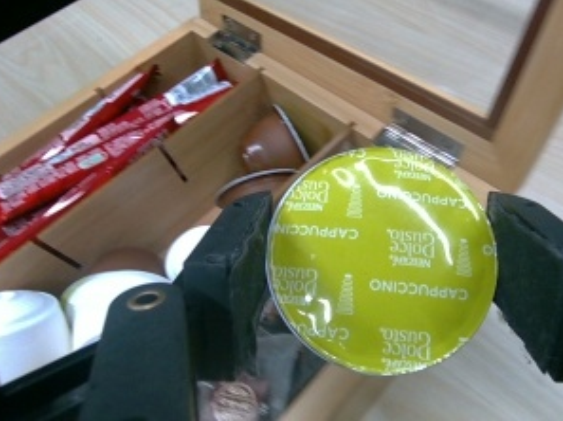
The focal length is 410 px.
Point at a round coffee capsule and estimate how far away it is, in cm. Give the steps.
Position in the image: (383, 249)
Opposite edges: (268, 261), (495, 261)
Span in pixels = 495 - 268 = 227 px
Actual span: about 4.5 cm
Distance from the camera = focal length * actual span / span in pixels = 410 * 4.5 / 227 = 8.1 cm
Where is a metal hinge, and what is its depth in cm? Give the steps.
Position in the image: (408, 133)
Opposite edges: (387, 127), (462, 150)
Span in pixels = sqrt((462 - 387)^2 + (150 - 127)^2) = 78 px
Actual span: about 3.7 cm
Distance from the camera = focal length * actual span / span in pixels = 410 * 3.7 / 78 = 19.4 cm
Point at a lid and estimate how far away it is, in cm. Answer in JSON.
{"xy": [459, 52], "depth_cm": 33.1}
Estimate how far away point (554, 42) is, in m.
0.137
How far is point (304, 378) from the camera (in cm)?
15.4
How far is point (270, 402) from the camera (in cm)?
14.9
